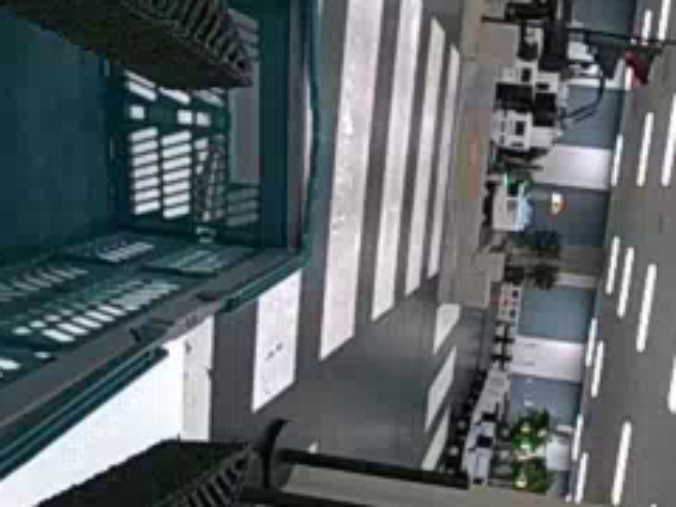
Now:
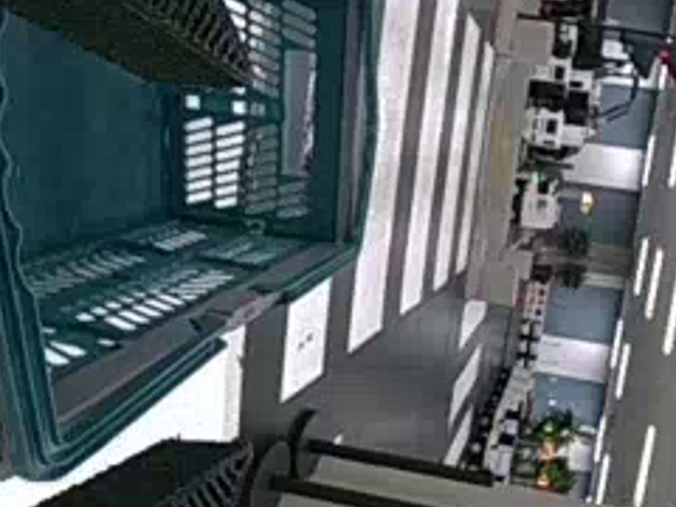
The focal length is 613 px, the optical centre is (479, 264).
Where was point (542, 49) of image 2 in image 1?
[508, 52]
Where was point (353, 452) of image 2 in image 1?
[328, 460]
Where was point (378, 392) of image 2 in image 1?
[352, 399]
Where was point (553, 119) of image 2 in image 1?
[521, 121]
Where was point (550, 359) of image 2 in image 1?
[525, 359]
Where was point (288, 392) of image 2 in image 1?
[259, 402]
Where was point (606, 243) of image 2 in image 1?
[578, 243]
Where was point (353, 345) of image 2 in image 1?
[325, 352]
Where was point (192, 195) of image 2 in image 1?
[139, 206]
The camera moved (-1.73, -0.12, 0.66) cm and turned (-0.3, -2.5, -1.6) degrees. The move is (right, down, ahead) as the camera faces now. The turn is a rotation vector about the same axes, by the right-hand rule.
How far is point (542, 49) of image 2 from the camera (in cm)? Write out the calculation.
In image 1: (508, 52)
Lens distortion: small
Corrected for the turn = (508, 52) rotated by (0.3, 2.5, 1.6) degrees = (541, 49)
Shift in x = 541 − 542 = -1 px, too small to triangulate
Depth by eye ≈ 646.8 cm
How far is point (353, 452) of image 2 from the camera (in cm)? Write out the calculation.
In image 1: (328, 460)
Lens distortion: small
Corrected for the turn = (328, 460) rotated by (0.3, 2.5, 1.6) degrees = (351, 451)
Shift in x = 351 − 353 = -2 px, too small to triangulate
Depth by eye ≈ 277.6 cm
